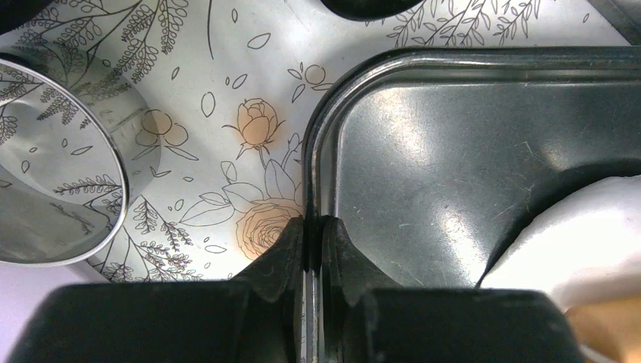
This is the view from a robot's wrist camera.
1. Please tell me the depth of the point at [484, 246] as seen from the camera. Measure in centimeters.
17 cm
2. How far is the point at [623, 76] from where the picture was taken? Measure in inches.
5 in
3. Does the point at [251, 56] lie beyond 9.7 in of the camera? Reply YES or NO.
NO
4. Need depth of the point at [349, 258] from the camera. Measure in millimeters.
93 mm
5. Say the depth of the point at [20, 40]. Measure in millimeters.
108 mm
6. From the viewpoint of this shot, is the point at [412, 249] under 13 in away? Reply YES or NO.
YES
